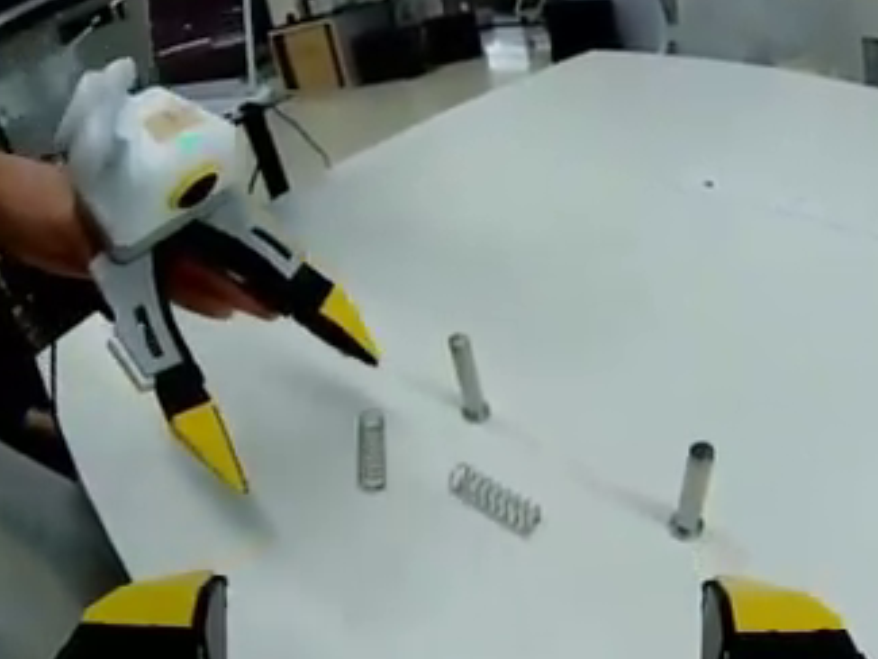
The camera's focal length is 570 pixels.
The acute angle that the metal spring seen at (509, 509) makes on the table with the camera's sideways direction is 44 deg.
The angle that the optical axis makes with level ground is 36 deg.
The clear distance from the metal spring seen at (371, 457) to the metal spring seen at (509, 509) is 0.04 metres.
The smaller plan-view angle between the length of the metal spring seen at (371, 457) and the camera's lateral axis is 87 deg.
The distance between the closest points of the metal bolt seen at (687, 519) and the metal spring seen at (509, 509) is 0.06 metres.
